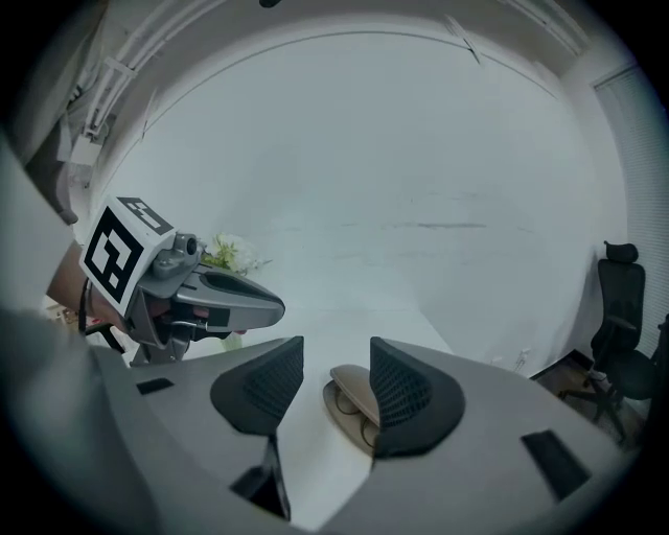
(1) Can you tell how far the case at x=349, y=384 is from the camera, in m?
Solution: Approx. 0.191 m.
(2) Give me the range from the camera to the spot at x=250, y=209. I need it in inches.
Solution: Approx. 21.5 in.
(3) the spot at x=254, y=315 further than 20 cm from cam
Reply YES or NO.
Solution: NO.
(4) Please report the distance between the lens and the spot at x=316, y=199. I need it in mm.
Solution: Approx. 509 mm.
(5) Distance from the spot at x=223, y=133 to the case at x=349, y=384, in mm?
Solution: Approx. 971 mm.
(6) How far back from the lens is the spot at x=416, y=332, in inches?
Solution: Approx. 16.1 in.
